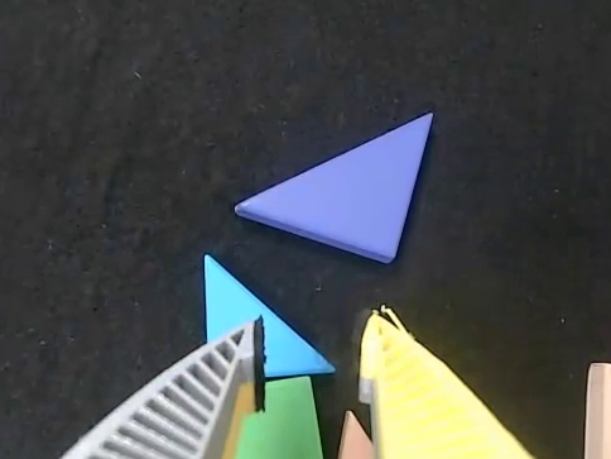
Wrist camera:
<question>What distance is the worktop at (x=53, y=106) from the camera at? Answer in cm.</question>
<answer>Looks like 17.2 cm.</answer>
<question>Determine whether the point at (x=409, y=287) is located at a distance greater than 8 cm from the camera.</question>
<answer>Yes.</answer>
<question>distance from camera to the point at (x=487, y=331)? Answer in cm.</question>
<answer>16.8 cm, roughly.</answer>
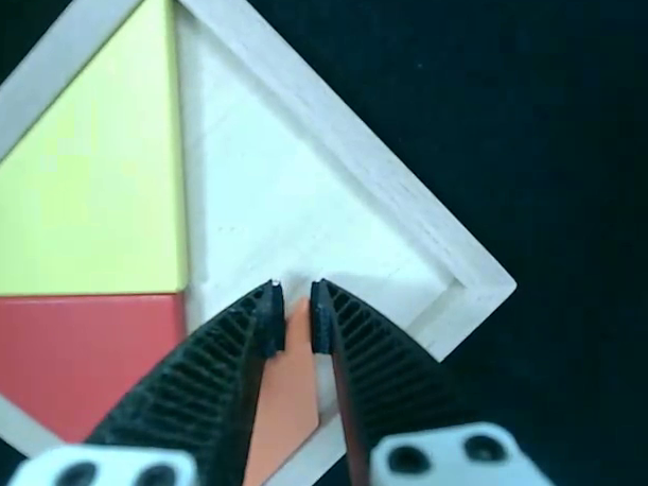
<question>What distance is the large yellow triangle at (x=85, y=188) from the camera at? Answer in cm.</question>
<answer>Looks like 12.1 cm.</answer>
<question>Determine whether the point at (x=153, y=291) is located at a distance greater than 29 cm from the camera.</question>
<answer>No.</answer>
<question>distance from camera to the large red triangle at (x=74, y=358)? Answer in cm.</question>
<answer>13.2 cm, roughly.</answer>
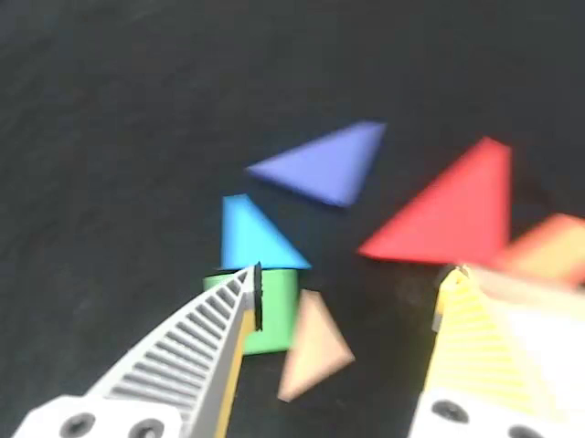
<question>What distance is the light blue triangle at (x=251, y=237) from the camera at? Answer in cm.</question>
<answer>Looks like 19.9 cm.</answer>
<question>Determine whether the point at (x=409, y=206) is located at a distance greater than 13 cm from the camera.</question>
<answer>Yes.</answer>
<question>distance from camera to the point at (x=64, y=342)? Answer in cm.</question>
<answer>18.4 cm, roughly.</answer>
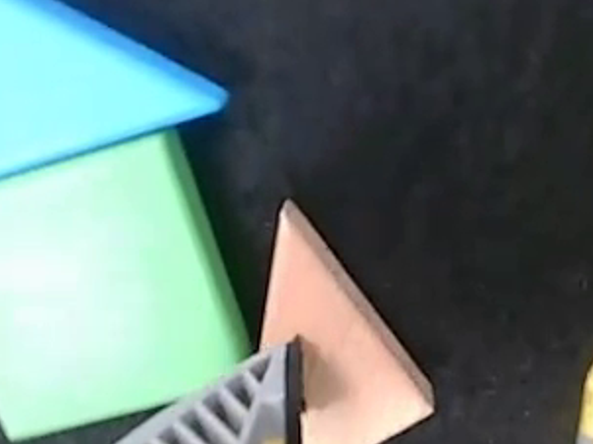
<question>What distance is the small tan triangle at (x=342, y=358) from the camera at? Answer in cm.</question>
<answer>Looks like 12.1 cm.</answer>
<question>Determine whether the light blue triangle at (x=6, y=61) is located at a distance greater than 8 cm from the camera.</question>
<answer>Yes.</answer>
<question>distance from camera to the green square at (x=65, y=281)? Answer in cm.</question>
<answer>11.3 cm, roughly.</answer>
